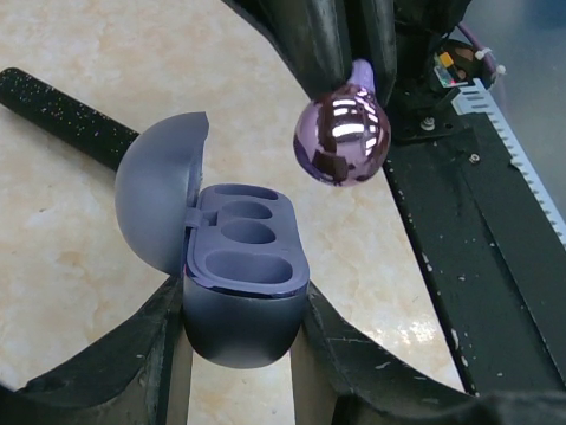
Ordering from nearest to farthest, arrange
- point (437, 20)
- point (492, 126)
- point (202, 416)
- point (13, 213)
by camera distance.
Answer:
point (202, 416), point (13, 213), point (437, 20), point (492, 126)

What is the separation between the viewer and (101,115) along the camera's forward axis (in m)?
0.442

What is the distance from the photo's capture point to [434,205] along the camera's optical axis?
450mm

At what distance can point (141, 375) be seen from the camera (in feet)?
0.253

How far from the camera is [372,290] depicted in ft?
1.320

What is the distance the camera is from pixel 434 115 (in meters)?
0.499

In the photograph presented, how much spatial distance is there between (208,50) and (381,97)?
0.484 m

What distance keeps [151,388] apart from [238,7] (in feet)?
0.307

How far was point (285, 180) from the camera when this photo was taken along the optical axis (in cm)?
45.9

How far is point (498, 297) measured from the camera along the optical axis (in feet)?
1.321

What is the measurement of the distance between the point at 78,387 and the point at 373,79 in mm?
79

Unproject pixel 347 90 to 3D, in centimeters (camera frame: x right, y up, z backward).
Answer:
(1.2, 2.3, -10.0)

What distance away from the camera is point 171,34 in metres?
0.569

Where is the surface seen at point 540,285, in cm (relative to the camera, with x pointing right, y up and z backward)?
(19.7, -5.7, -40.7)

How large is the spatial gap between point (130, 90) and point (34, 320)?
0.255 metres

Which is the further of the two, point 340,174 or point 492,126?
point 492,126

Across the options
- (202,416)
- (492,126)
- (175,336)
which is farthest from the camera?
(492,126)

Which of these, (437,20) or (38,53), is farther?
(38,53)

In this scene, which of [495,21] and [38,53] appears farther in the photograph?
[495,21]

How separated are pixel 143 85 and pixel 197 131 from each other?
429mm

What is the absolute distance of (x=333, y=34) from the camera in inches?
3.93

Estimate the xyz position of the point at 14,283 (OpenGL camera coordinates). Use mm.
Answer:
(-211, -56, -382)

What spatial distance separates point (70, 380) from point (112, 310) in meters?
0.323
